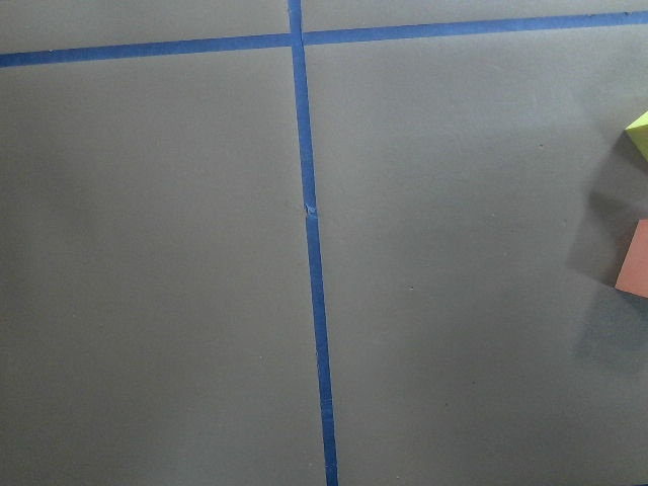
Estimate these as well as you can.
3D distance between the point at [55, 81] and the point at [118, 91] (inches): 2
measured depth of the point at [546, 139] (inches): 15
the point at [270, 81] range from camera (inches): 14
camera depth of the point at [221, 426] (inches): 15
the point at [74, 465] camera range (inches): 15
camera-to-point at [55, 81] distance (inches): 14
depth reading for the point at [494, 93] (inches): 15
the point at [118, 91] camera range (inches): 14
